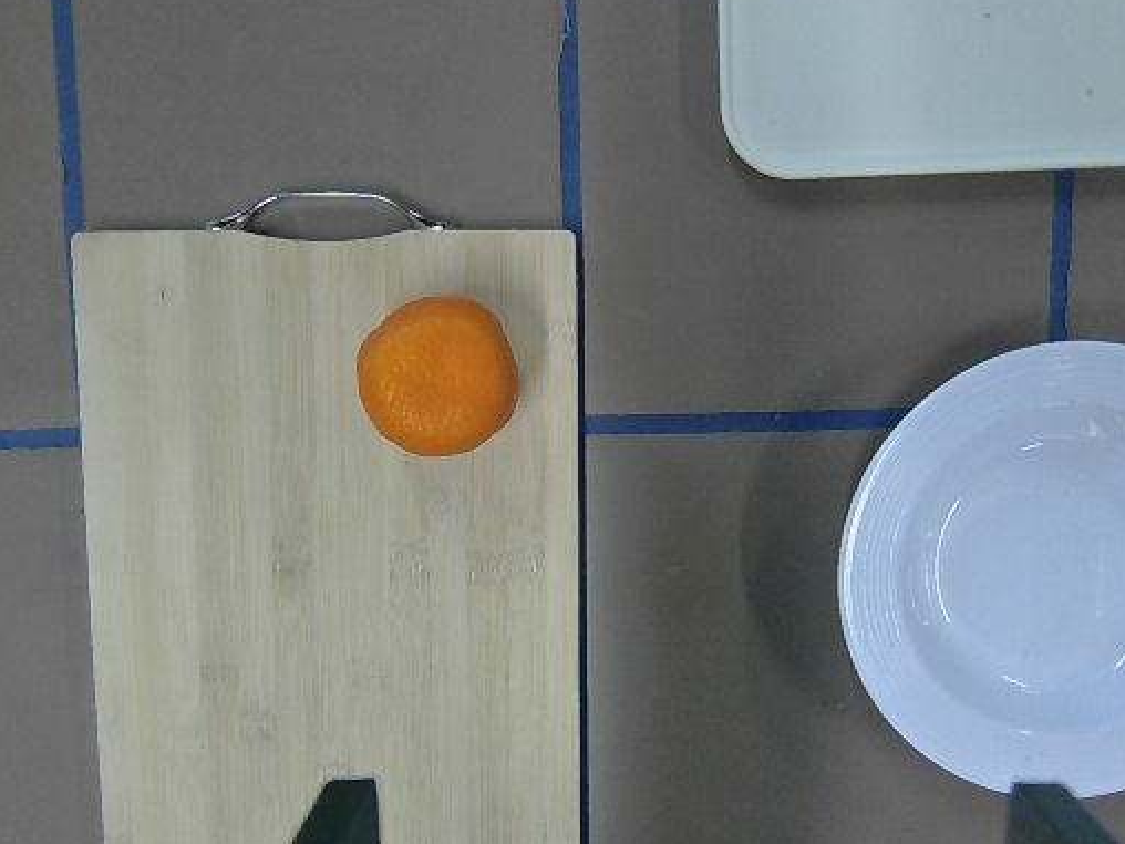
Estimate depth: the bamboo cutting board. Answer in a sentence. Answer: It's roughly 508 mm from the lens.
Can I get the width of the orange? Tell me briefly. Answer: Looks like 67 mm.
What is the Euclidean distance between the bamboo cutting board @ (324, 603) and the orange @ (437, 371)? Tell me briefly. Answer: Close to 149 mm.
